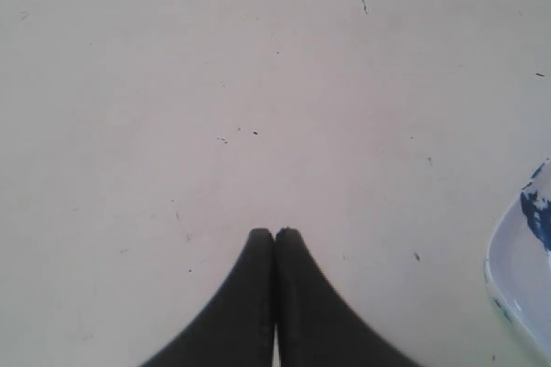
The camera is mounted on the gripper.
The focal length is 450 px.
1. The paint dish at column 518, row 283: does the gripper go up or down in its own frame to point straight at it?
Down
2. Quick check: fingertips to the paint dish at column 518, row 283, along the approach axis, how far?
About 0.088 meters
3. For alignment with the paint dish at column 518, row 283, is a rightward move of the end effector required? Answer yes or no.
Yes
